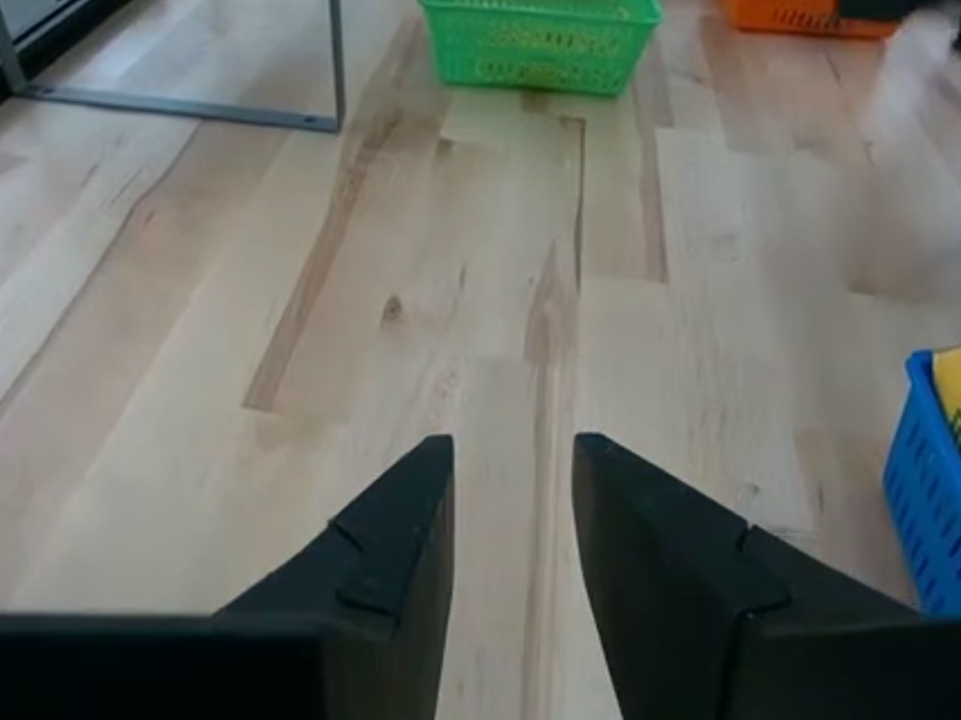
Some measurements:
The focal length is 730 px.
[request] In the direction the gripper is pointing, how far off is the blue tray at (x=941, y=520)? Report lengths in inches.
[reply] 3.6 inches
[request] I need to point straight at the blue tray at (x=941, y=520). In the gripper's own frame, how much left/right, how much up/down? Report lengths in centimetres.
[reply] right: 14.0 centimetres / down: 7.4 centimetres
